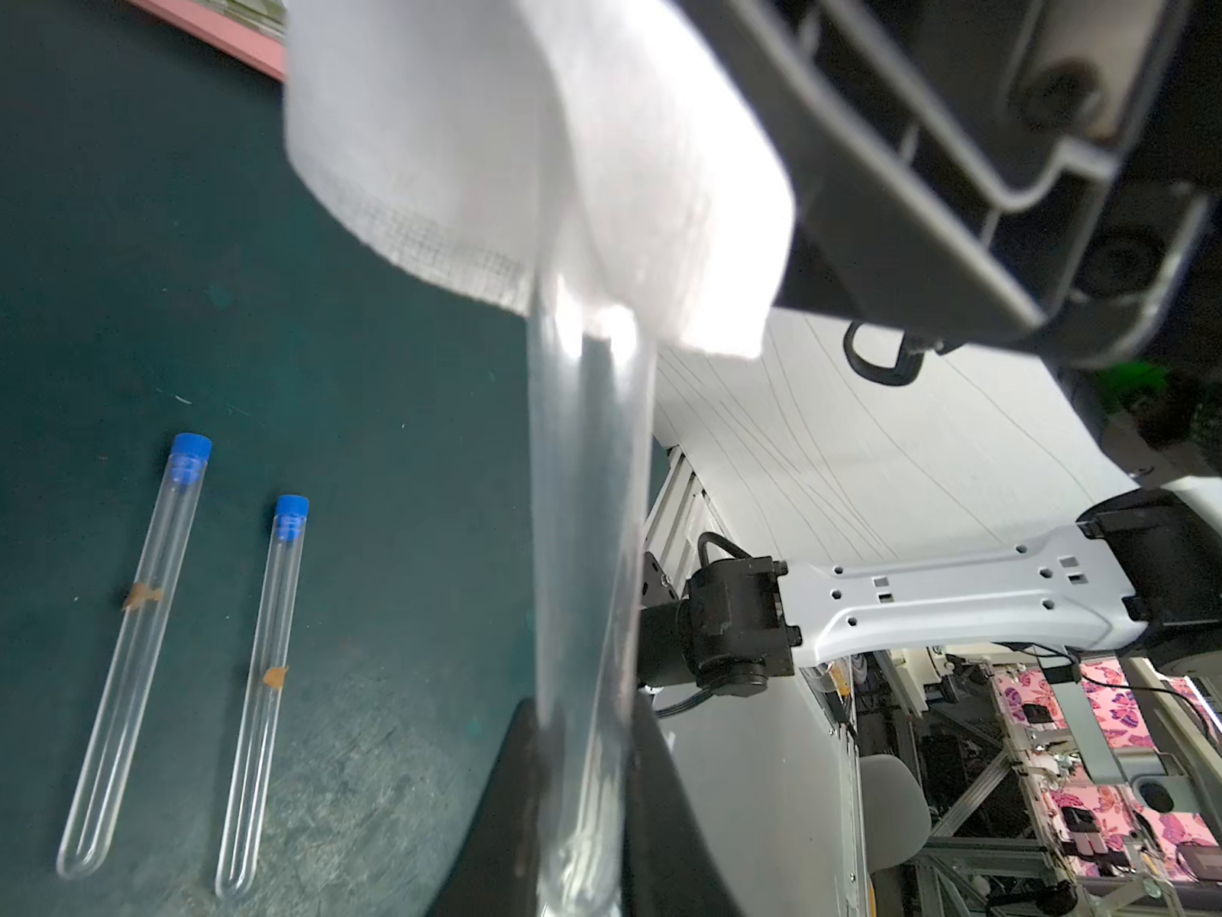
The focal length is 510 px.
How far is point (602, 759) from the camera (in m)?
0.072
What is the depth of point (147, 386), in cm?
24.6
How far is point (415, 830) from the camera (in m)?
0.269
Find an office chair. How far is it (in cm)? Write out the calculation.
Location: (889, 802)
Opposite edges: (892, 755), (900, 864)
Apparent size = √((900 − 892)² + (864 − 755)²) = 109 px
Physical size ≈ 22.2 cm
Distance from the camera = focal length × physical size ÷ apparent size = 510 × 22.2 ÷ 109 = 103.9 cm
